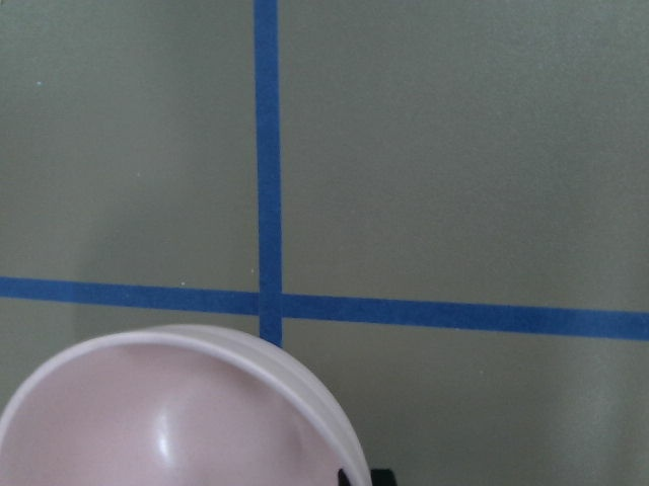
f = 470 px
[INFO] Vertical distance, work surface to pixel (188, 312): 0.0 cm.
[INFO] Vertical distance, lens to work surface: 18.1 cm.
